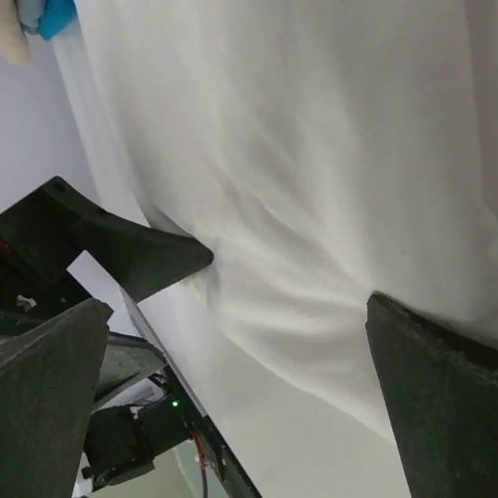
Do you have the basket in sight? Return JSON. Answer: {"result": false}
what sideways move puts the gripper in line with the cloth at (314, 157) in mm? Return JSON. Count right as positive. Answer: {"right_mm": 24}
